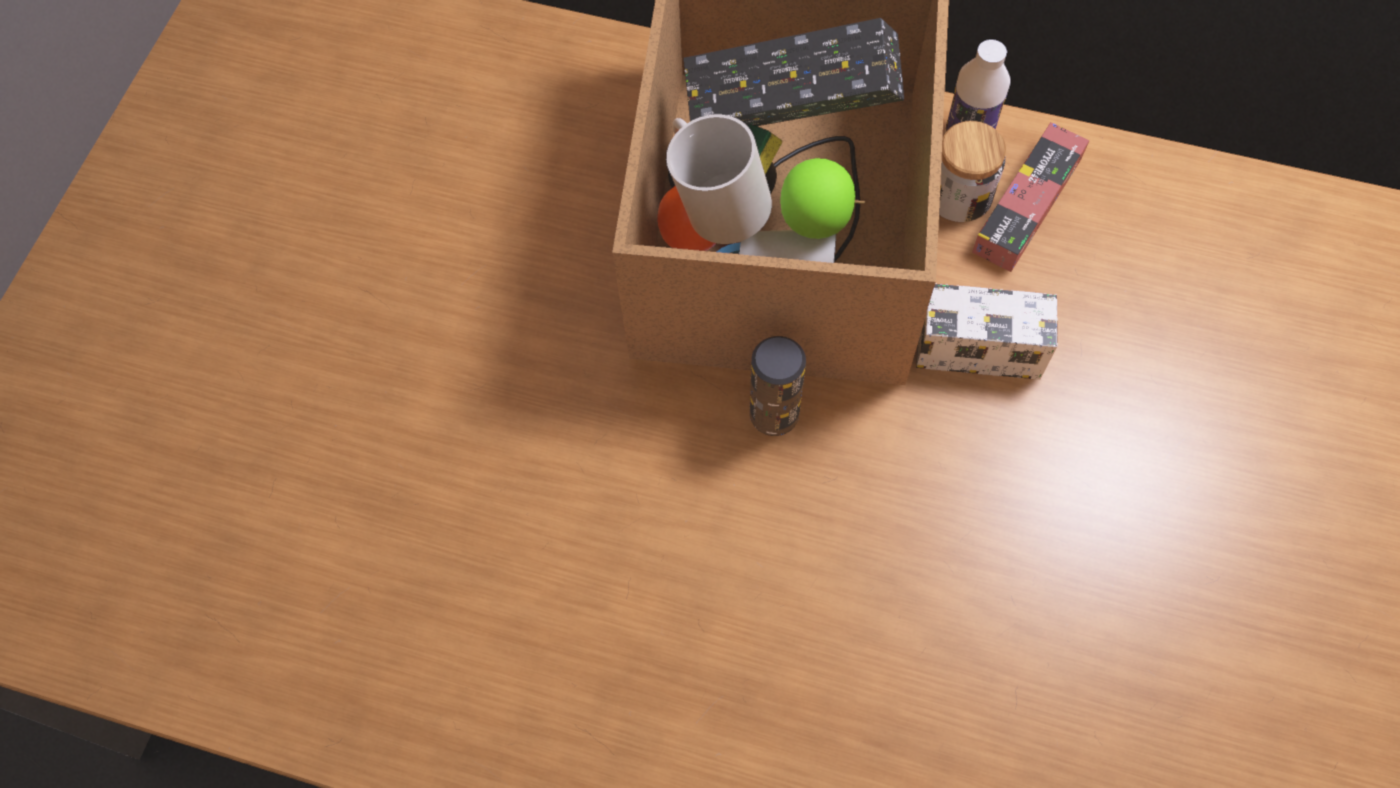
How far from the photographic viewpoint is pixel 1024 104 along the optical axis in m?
1.896

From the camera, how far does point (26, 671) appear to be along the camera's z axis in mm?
1234

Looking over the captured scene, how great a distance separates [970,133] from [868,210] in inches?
5.69

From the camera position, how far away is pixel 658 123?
4.385 ft

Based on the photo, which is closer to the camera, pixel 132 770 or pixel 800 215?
pixel 800 215

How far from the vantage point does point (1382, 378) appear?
4.390ft

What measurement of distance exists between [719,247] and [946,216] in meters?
0.261

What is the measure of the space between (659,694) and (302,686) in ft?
1.145

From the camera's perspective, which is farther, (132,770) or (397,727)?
(132,770)

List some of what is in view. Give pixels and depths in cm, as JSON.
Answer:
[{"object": "box", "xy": [1030, 197], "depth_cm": 139.9}]

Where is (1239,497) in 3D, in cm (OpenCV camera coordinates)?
(55.3, 10.6, 128.5)

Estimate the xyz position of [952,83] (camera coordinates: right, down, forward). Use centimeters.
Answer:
(38.3, -47.1, 190.1)

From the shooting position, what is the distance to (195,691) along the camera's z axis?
4.010ft

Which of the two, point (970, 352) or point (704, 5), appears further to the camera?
point (704, 5)

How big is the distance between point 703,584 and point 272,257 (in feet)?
2.057

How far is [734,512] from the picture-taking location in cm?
128.9

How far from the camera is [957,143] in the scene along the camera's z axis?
1.361 metres

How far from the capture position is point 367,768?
1.188 metres
